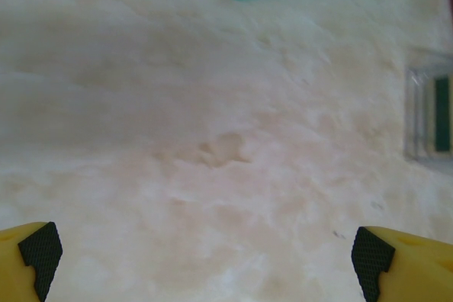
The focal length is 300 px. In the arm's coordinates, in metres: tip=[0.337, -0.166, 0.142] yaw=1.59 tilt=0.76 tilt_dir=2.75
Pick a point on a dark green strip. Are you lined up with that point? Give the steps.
Dark green strip: at (441, 123)
Where the gripper would land if lowered vertically: (140, 217)
Error right in the image ≈ 0.309 m
Error up in the image ≈ 0.091 m
Image right, in the arm's axes = (cos(yaw), sin(yaw)) = (cos(1.59), sin(1.59)) = (-0.019, 1.000)
Image up, in the arm's axes = (-sin(yaw), cos(yaw)) = (-1.000, -0.019)
Move = error right × image right + error up × image up = 0.309 × (-0.019, 1.000) + 0.091 × (-1.000, -0.019) = (-0.097, 0.307) m
Goal = tip + move = (0.337, -0.166) + (-0.097, 0.307) = (0.240, 0.141) m
Distance to move = √((-0.097)² + 0.307²) = 0.322 m
Lined up (within 0.02 m)? 0.322 ≥ 0.02, so no
